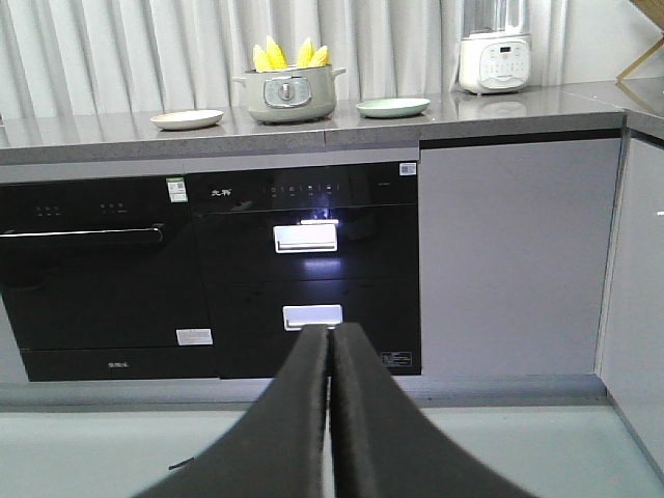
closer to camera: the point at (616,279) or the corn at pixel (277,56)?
The point at (616,279).
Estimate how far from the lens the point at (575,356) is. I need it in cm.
143.3 centimetres.
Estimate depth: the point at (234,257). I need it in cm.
139.4 centimetres.
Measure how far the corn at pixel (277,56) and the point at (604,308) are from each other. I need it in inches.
46.0 inches.
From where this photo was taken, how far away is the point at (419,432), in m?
0.075 metres.
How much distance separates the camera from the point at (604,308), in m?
1.363 metres.
